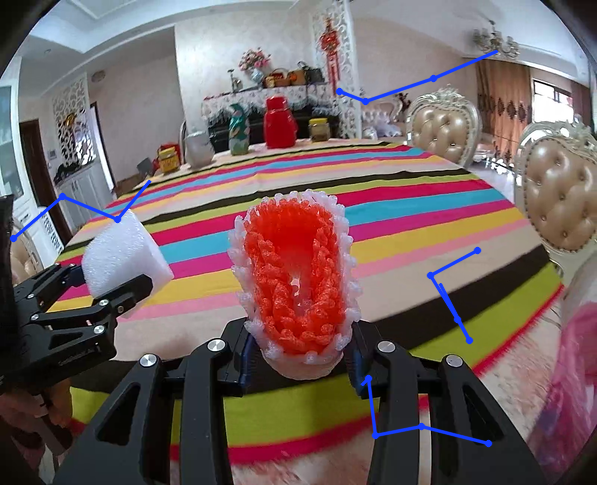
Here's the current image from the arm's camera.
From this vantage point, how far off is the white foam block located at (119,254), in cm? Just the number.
14
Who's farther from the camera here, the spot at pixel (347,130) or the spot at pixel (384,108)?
spot at pixel (384,108)
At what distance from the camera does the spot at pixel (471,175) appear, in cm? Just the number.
54
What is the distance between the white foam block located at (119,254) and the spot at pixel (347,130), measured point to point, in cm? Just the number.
280
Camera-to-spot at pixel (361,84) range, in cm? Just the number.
278
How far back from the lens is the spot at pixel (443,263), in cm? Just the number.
25
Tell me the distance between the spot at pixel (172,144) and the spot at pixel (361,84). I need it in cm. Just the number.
286
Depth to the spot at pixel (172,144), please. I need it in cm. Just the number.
250
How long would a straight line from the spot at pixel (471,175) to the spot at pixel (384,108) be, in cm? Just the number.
311
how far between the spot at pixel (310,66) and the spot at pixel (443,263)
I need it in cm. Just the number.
321
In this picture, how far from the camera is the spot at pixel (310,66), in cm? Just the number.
236
